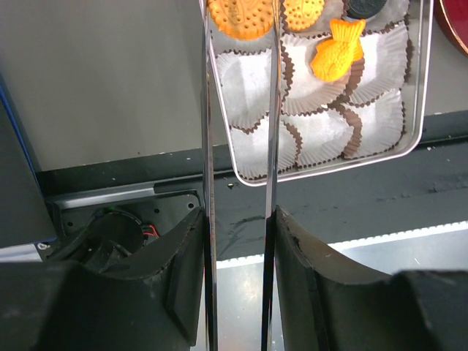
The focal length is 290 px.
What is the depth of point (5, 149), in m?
0.28
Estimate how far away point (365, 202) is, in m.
0.36
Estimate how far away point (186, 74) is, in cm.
28.3
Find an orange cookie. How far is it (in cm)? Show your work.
Pixel: (303, 12)
Endpoints: (286, 15), (319, 15)
Span in pixels = 319 - 286 = 33 px
Real span: about 3.1 cm
Depth = focal length * real span / span in pixels = 290 * 3.1 / 33 = 27.2 cm
